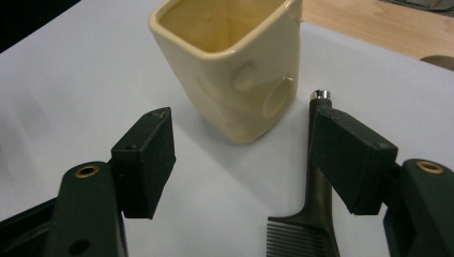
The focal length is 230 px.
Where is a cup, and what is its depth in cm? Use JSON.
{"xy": [236, 64], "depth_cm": 13.3}
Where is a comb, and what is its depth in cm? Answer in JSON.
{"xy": [315, 214], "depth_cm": 16.5}
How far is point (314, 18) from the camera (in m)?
0.314
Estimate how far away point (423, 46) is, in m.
0.256
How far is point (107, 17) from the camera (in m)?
0.397
